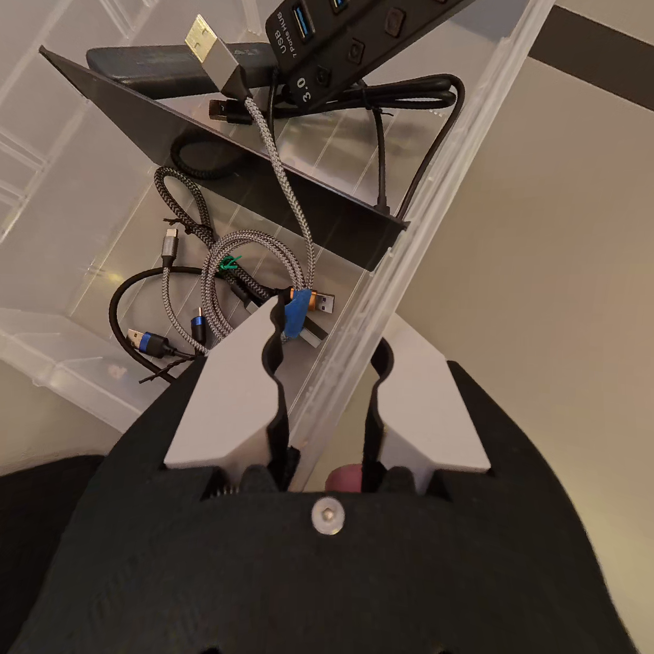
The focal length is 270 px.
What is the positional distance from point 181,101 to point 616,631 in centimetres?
31.9

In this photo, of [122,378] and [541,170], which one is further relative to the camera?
[541,170]

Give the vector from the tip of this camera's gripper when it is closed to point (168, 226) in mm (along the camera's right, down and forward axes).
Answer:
(-119, -60, 52)

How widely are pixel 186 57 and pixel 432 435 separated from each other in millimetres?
213

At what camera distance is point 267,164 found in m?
0.128

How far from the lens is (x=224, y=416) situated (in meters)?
0.072

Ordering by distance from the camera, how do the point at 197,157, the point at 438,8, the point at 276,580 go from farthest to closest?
the point at 197,157
the point at 438,8
the point at 276,580

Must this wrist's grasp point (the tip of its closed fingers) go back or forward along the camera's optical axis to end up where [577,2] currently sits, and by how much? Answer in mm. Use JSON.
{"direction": "forward", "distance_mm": 55}

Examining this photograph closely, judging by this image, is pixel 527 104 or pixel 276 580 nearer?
pixel 276 580

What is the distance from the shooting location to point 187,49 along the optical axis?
0.149m

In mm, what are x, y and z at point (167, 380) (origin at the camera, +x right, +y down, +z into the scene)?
(-106, 36, 183)

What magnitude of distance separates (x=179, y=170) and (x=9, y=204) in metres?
0.106

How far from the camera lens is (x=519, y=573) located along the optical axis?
0.043 metres

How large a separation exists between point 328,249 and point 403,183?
7.5cm

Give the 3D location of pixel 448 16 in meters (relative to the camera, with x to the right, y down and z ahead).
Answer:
(0.052, -0.134, 0.119)

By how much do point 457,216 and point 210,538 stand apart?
0.220 metres

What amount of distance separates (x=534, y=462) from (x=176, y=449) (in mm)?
83

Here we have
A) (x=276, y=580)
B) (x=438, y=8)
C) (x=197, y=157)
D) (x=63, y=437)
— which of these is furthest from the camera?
(x=63, y=437)

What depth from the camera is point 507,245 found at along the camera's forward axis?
0.192 metres

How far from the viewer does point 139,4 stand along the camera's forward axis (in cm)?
19.1

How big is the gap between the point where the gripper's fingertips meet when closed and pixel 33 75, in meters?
0.208

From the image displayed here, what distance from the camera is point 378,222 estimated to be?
0.124 m

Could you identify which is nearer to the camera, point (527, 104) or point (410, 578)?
point (410, 578)

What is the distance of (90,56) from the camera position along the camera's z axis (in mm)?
127

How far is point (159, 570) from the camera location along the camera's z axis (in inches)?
1.69

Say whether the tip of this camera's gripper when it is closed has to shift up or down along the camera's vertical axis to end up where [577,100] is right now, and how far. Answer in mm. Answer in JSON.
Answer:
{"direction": "up", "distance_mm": 150}

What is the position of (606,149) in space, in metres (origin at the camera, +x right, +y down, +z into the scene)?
(0.199, -0.126, 0.195)
